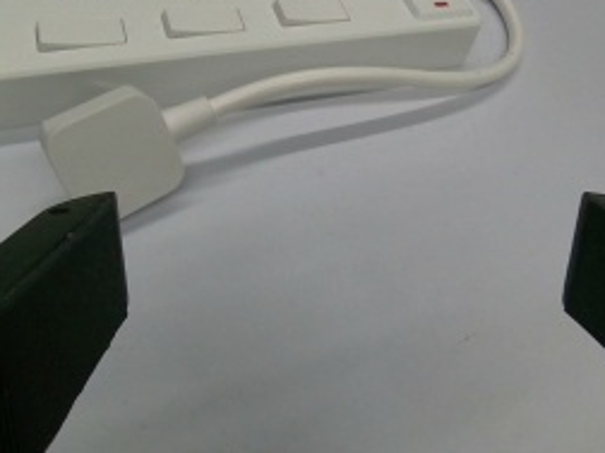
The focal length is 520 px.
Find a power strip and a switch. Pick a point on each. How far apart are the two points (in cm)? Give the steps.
Power strip: at (176, 10), depth ≈ 19.3 cm
Switch: at (63, 32), depth ≈ 17.9 cm
Difference in the image plane ≈ 3.8 cm
Depth difference = 19.3 - 17.9 = 1.4 cm
Straight-line distance = sqrt(difference in the image plane^2 + depth difference^2) = sqrt(3.8^2 + 1.4^2) = 4.0 cm
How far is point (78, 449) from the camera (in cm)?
13.7
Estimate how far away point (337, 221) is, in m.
0.187
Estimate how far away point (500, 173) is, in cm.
21.1
